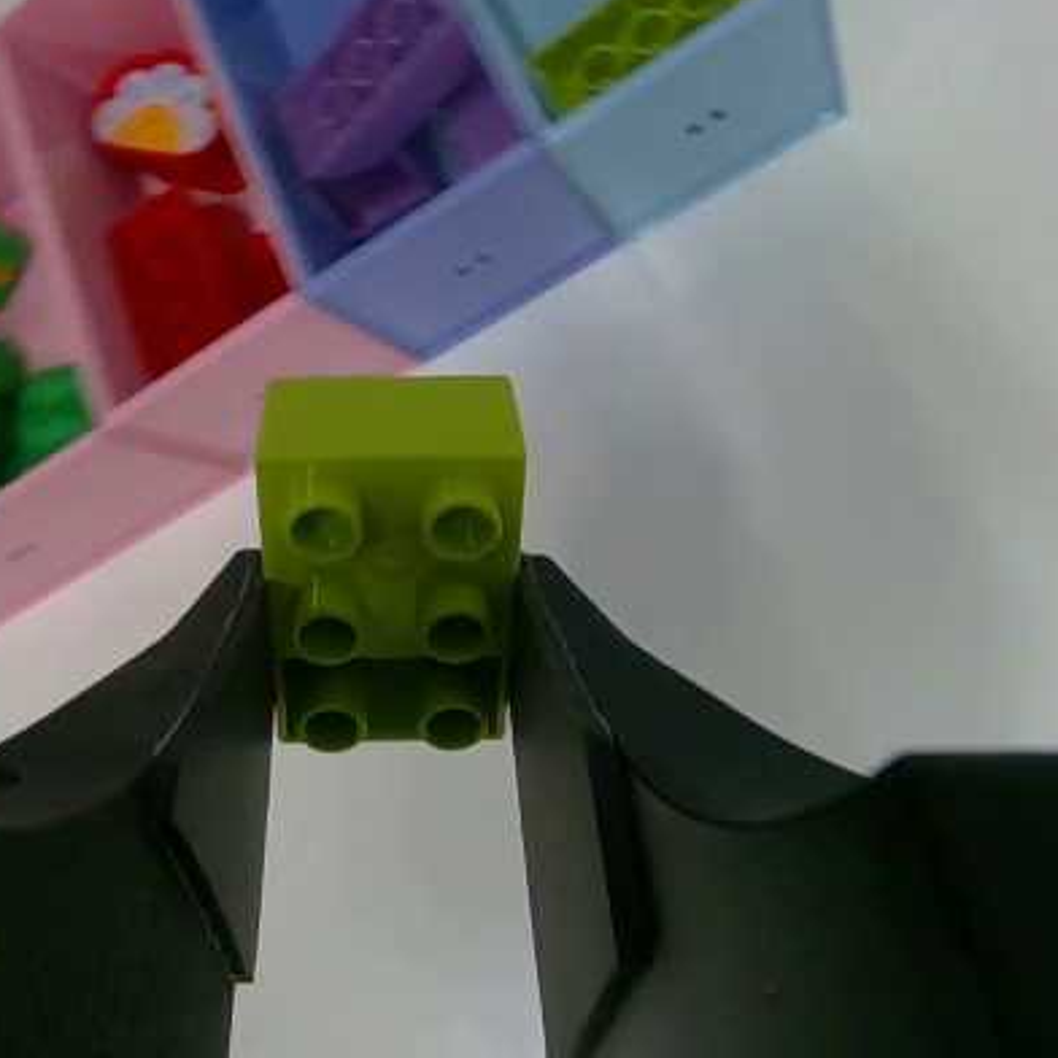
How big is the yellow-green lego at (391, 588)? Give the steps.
Physical size ~ 4.8 cm
Opposite edges: (391, 379), (391, 740)
Size in pixels = 740 - 379 = 361 px
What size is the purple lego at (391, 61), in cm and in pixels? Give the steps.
Physical size ~ 6.4 cm
Opposite edges: (297, 162), (446, 2)
Size in pixels = sqrt((446 - 297)**2 + (162 - 2)**2) = 219 px
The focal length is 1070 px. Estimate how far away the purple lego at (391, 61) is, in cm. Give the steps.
Distance from the camera = focal length * physical size / size in pixels = 1070 * 6.4 / 219 = 31.3 cm
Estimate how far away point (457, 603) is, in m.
0.127
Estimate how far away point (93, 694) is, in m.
0.094
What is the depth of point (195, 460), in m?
0.347
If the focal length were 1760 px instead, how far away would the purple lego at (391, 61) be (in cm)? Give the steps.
Distance from the camera = focal length * physical size / size in pixels = 1760 * 6.4 / 219 = 51.4 cm
